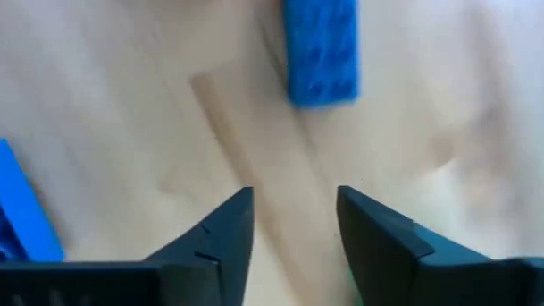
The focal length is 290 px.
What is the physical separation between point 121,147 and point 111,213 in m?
0.036

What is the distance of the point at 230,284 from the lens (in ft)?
0.227

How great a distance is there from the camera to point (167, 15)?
140mm

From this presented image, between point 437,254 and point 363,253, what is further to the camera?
point 363,253

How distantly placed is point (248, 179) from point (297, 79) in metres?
0.061

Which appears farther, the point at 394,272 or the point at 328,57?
the point at 328,57

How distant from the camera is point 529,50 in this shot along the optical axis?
19.0 cm

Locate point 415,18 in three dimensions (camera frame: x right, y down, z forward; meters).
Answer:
(0.085, -0.079, 0.168)

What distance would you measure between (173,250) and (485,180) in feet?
0.735

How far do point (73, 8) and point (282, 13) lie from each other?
9.8cm

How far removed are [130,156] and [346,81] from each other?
116mm

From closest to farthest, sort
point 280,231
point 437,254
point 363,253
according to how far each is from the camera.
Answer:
point 437,254
point 363,253
point 280,231

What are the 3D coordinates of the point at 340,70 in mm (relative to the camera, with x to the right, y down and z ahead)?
(35, -42, 146)

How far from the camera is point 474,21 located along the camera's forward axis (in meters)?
0.177

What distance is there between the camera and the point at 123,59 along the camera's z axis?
0.140 metres

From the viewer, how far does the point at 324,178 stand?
17.5 cm

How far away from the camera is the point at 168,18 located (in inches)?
5.53

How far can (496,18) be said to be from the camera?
180 millimetres

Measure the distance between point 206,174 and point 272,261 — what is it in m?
0.068

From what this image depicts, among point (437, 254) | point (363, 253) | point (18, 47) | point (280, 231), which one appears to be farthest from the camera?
point (280, 231)

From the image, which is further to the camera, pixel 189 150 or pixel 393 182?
pixel 393 182

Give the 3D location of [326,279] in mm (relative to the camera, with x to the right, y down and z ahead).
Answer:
(36, 83, 190)

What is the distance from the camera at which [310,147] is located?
0.555 feet
